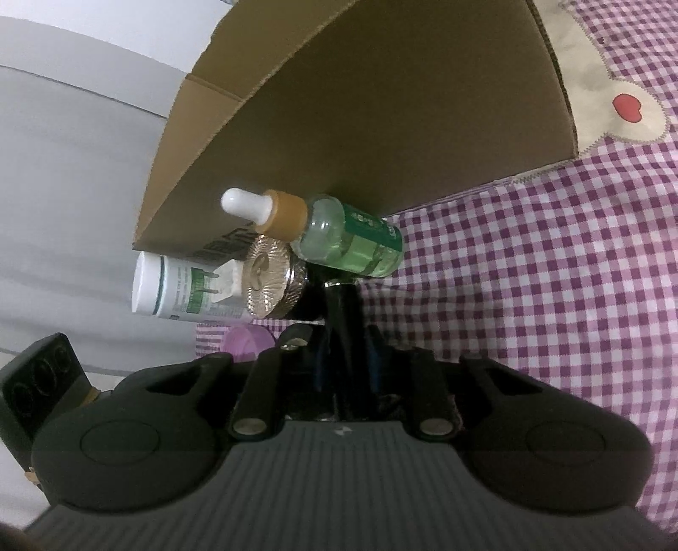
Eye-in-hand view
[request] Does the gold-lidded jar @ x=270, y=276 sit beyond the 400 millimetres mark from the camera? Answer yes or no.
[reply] no
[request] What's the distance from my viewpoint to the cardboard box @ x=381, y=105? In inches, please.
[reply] I'd say 3.6 inches.
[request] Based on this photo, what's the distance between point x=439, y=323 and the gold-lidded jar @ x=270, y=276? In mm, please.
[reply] Around 104 millimetres.
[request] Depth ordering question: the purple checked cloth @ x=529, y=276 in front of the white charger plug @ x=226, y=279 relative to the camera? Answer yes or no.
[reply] yes
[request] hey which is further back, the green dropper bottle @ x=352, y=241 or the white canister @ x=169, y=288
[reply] The white canister, it's more distant.
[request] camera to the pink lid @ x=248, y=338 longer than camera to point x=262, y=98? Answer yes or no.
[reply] yes
